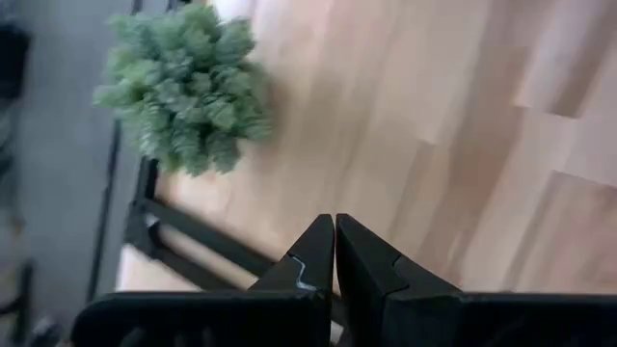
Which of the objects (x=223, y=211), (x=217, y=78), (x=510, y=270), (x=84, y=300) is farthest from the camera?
(x=84, y=300)

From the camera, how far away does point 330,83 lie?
0.31 meters

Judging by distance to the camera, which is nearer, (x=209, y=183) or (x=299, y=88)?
(x=299, y=88)

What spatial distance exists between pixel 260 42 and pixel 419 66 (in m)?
0.17

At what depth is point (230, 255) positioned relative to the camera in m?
0.37

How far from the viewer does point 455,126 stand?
10.57 inches

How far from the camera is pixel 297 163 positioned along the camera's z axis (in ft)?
1.11

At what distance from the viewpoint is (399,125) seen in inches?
11.36

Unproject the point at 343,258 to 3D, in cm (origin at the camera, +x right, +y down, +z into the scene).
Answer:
(0.9, 2.3, 8.8)

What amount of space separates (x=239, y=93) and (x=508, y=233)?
246 mm

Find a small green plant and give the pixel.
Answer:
[188,88]

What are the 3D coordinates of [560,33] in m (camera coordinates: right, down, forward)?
(0.188, -0.107, 0.232)

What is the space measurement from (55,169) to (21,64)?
2.614 feet

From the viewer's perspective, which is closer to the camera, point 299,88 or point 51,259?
point 299,88

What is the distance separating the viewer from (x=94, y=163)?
6.361 ft

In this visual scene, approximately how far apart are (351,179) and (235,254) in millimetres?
168

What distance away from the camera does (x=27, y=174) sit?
7.495 ft

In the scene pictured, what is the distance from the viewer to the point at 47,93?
6.913ft
